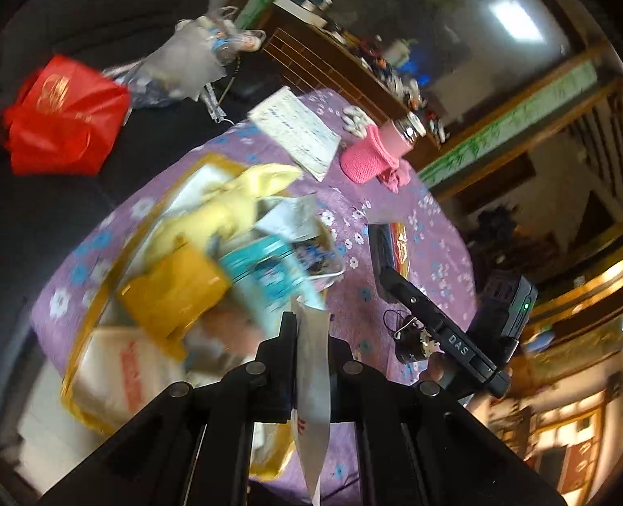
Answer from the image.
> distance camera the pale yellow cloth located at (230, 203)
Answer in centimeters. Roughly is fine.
21 cm.
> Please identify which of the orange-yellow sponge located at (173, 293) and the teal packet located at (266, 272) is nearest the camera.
The orange-yellow sponge is closer to the camera.
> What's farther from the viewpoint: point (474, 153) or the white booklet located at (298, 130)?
Point (474, 153), by depth.
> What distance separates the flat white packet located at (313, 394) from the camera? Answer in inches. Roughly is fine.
3 in or so.
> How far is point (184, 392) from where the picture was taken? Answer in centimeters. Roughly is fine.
Its depth is about 6 cm.
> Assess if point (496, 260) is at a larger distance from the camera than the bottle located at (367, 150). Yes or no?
Yes
